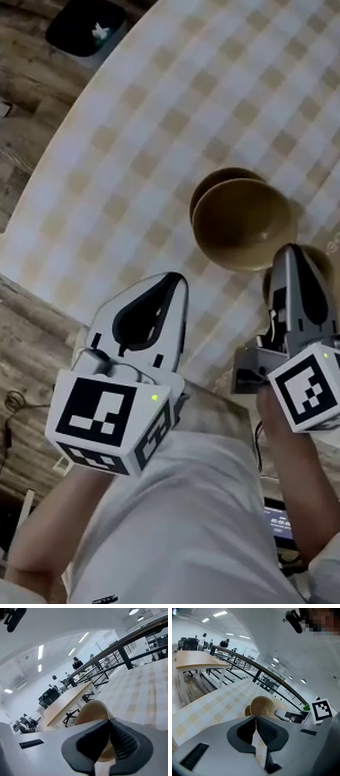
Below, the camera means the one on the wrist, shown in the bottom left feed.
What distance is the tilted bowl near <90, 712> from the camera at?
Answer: about 0.177 m
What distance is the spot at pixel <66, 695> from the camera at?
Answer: about 1.466 m
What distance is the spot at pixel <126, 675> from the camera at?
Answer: about 0.452 m
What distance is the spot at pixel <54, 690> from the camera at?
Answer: about 2.517 m
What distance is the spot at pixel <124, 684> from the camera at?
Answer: about 0.376 m
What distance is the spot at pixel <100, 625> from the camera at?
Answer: about 2.542 m
